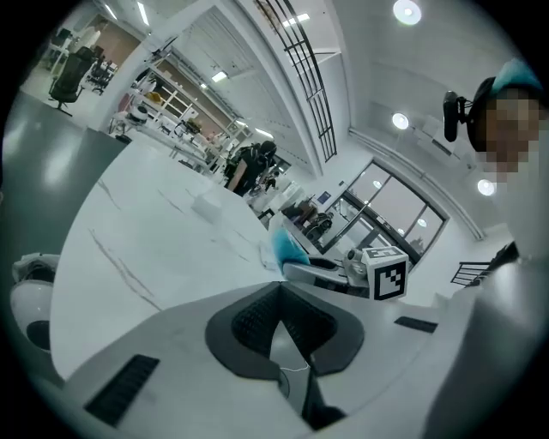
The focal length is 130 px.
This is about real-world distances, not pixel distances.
point [358, 114] / point [380, 240] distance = 4.48 m
estimated 3D distance, point [229, 244] to point [387, 181] = 5.56 m
range point [341, 197] to point [157, 207] = 4.97 m
point [387, 181] distance from lens = 3.79 m
camera-nearest of point [380, 240] and point [341, 197] = point [380, 240]
point [352, 282] distance to camera = 0.16 m
point [157, 207] or point [358, 114] farther away = point [358, 114]
depth at point [229, 244] = 0.36 m
